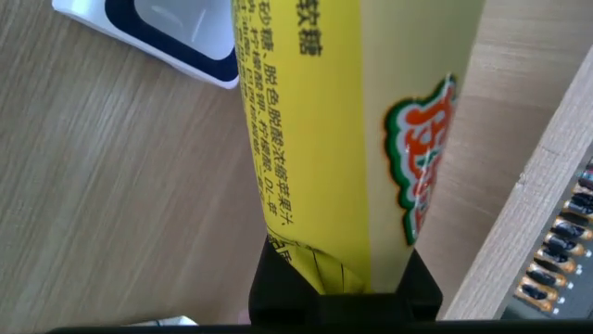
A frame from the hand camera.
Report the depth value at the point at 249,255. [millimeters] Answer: 422
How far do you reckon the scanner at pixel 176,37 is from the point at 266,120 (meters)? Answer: 0.170
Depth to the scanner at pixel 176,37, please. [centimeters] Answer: 19.6
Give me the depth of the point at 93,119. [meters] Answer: 0.237
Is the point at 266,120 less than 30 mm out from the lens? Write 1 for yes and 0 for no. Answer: 0
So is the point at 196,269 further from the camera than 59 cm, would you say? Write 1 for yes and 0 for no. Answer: 0
